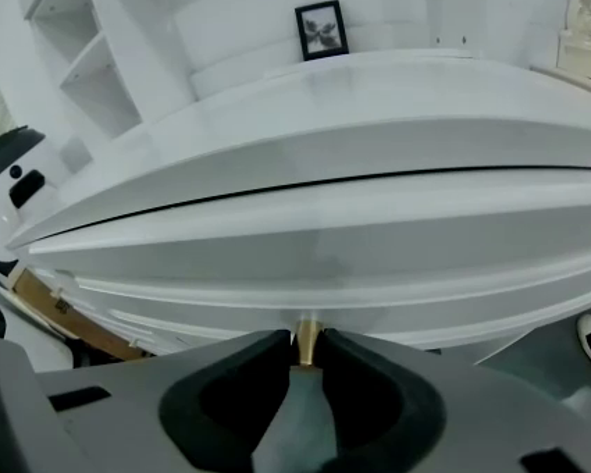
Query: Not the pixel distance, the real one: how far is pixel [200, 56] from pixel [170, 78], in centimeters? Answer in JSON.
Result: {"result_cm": 12.5}
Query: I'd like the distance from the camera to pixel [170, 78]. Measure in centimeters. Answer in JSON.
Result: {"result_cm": 45.5}
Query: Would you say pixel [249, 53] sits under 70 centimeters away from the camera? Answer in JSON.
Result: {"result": true}
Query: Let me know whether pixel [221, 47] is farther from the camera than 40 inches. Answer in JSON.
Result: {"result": false}
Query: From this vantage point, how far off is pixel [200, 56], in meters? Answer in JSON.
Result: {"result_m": 0.487}
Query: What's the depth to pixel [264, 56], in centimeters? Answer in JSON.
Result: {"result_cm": 46.5}
